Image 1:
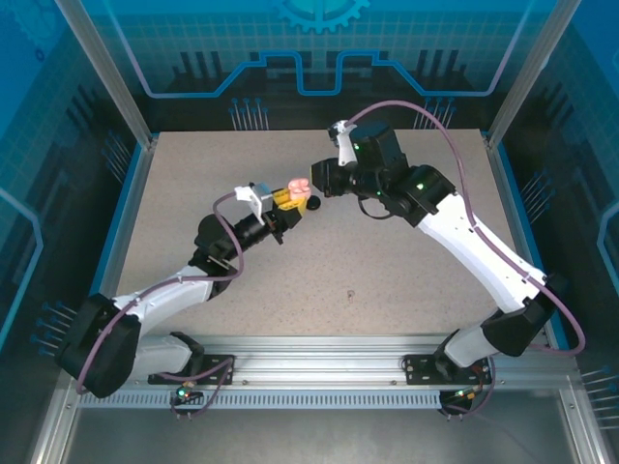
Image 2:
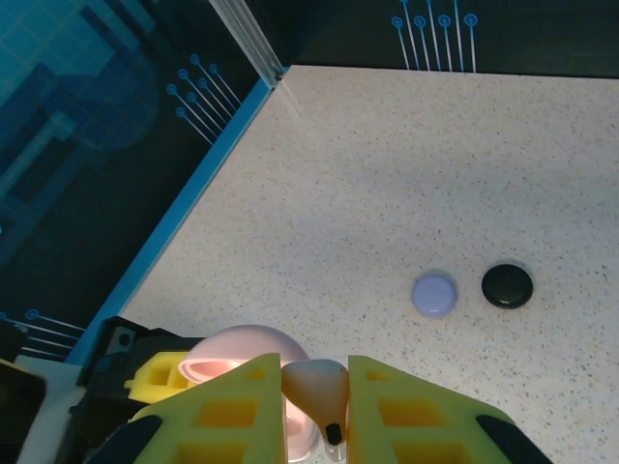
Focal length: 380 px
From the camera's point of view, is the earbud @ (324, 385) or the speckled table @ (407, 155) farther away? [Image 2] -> I think the speckled table.
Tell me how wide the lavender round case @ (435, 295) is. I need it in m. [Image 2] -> About 0.049 meters.
